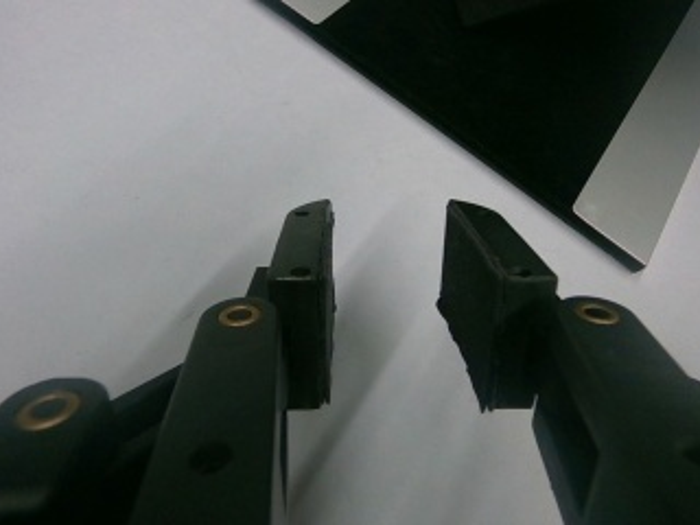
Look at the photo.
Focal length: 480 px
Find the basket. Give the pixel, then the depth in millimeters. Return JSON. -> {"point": null, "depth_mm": null}
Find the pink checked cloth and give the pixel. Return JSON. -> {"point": null}
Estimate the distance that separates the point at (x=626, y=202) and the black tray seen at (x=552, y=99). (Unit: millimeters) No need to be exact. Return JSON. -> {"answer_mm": 46}
